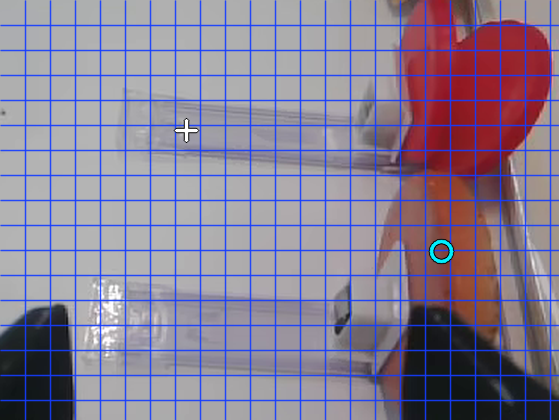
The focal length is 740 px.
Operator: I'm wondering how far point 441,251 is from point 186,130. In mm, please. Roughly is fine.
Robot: Somewhere around 177 mm.
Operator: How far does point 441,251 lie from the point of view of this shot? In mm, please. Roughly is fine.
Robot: Maybe 264 mm.
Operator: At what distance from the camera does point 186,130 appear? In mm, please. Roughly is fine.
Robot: The depth is 394 mm.
